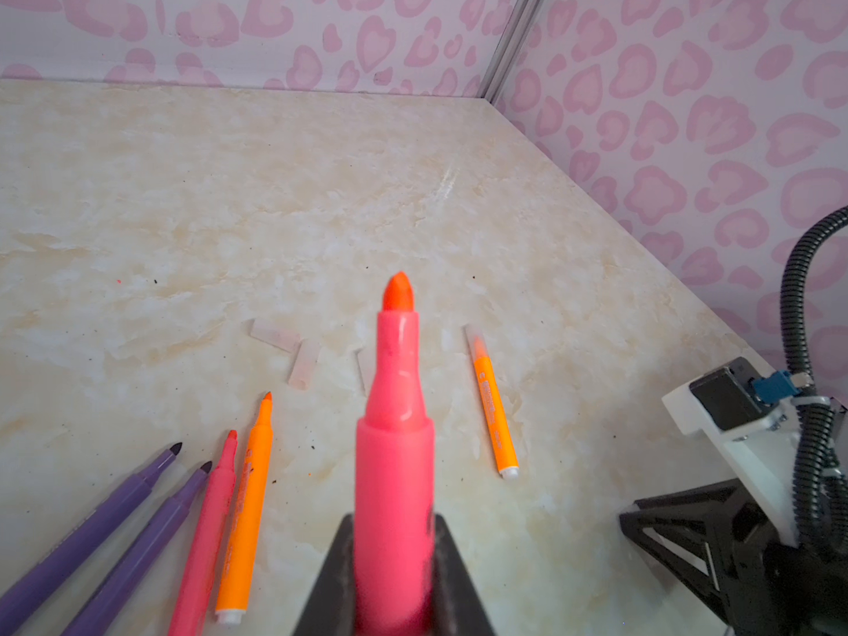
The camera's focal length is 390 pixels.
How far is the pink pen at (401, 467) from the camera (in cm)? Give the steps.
True size: about 1.4 cm
Edges: (356, 467), (434, 467)
Size in the image = 434 - 356 = 78 px
Distance = focal length * true size / size in the image = 390 * 1.4 / 78 = 7.0 cm
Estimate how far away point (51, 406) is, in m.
0.237
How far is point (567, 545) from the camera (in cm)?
28.7
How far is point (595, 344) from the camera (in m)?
0.434
